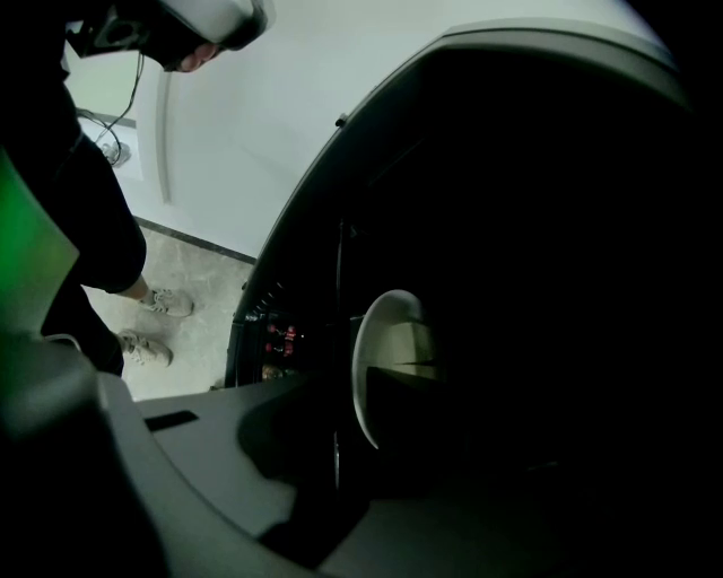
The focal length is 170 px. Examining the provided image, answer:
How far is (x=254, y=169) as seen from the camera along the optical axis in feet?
1.339

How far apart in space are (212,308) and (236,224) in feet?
1.316

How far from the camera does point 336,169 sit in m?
0.119

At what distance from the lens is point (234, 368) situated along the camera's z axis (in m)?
0.574

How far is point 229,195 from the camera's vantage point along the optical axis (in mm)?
470

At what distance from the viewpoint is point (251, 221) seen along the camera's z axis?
58.6 centimetres

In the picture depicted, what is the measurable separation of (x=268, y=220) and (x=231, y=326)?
51.2cm

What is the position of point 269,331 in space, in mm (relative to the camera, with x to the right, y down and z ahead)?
(-327, 160, 553)

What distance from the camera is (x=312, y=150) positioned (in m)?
0.382

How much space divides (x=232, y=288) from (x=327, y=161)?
33.69 inches

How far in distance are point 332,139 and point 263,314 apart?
51.3 cm

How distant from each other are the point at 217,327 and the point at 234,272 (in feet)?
0.919

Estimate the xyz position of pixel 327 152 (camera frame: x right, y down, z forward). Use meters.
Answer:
(-0.026, -0.101, 0.108)

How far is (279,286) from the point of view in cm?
30.9

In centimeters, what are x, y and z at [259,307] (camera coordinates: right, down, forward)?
(-29.1, 6.1, 44.0)

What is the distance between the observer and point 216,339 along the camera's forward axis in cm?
61.2

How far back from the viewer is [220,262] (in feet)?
2.301
